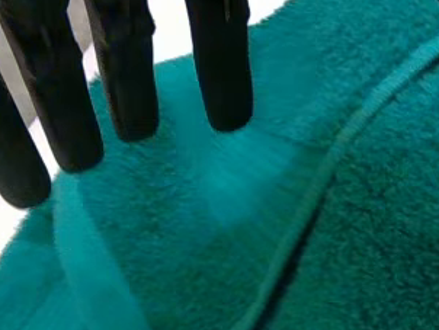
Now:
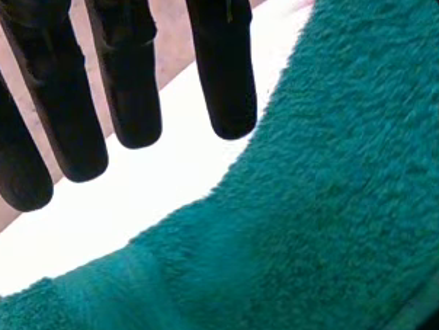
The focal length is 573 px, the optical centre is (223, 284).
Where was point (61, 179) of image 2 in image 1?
hidden
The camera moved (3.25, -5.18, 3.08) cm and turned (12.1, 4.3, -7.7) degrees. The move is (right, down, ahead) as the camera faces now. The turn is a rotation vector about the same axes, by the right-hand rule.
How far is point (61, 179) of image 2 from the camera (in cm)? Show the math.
Same point in image 1: hidden, so can't triangulate
Estimated depth ≈ 64.1 cm
